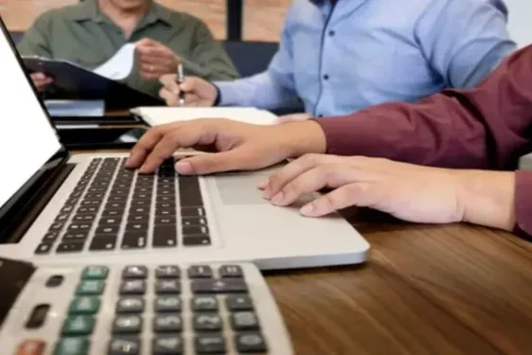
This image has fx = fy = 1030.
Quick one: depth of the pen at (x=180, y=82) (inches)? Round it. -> 77 in
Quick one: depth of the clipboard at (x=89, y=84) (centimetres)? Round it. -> 183 cm
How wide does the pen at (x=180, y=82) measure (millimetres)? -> 8 mm
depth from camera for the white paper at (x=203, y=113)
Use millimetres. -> 1678 mm
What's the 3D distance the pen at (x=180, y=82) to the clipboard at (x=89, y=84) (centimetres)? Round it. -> 20 cm
